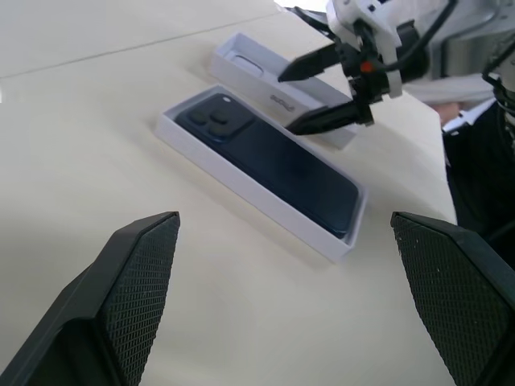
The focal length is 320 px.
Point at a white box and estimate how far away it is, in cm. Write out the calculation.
Position in the image: (241, 182)
Edges: (180, 104), (357, 231)
Size in the image = sqrt((357 - 180)**2 + (231 - 104)**2) = 218 px
Actual size ~ 16.6 cm
Depth = focal length * actual size / size in the image = 320 * 16.6 / 218 = 24.4 cm
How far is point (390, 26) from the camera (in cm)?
24.5
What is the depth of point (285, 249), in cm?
22.9
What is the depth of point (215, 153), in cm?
22.7
